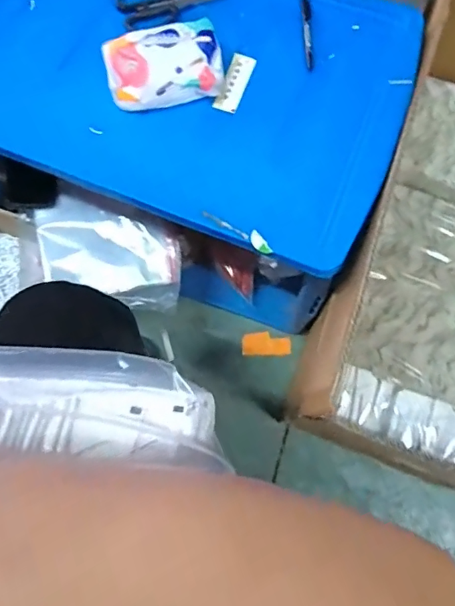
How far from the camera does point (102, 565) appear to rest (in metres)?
0.163

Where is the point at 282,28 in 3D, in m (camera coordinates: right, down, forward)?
(0.078, -0.388, 0.617)

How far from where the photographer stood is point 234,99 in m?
0.597

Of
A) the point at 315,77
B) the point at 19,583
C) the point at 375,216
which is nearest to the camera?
the point at 19,583

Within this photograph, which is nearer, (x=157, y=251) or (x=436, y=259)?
(x=157, y=251)

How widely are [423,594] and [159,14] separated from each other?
0.706m

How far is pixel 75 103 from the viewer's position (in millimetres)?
693

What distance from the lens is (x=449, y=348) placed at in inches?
33.02

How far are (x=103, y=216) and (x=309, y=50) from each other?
0.411 m

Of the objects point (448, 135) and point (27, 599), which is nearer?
point (27, 599)

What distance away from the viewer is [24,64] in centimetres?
65.7

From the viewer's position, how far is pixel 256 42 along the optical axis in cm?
62.4

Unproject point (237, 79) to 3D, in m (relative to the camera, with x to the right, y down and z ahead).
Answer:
(0.014, -0.301, 0.602)

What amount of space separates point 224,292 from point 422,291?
1.202ft

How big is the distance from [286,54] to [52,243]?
1.536 feet

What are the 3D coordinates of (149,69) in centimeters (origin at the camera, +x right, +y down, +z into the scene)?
(-9.2, -27.7, 53.5)

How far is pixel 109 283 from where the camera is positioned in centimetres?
77.9

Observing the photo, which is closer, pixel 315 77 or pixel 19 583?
pixel 19 583

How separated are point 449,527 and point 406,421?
0.332m

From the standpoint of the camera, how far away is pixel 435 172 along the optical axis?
0.826m

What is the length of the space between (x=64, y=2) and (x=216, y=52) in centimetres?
26.2

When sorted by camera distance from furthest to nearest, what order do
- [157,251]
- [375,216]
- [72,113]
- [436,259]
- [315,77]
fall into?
1. [436,259]
2. [157,251]
3. [72,113]
4. [315,77]
5. [375,216]

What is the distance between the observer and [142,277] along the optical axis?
771 mm
